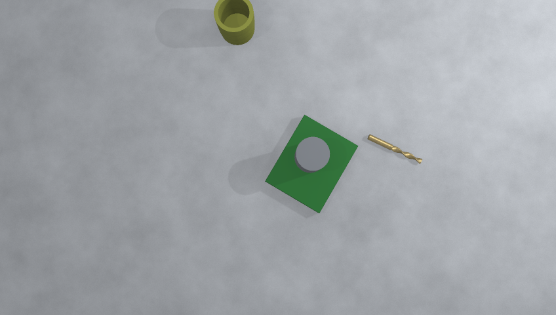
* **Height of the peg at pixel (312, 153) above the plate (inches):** 1.5 in
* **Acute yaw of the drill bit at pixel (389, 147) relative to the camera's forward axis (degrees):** 64°
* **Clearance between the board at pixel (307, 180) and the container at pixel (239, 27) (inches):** 4.2 in
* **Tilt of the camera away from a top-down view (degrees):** 5°
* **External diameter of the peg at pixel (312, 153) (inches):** 1.3 in
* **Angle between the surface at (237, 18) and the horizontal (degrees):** 0°
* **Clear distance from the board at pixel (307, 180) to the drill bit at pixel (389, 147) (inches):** 0.6 in
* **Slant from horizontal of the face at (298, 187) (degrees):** 0°
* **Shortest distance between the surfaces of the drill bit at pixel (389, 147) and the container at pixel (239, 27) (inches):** 6.8 in
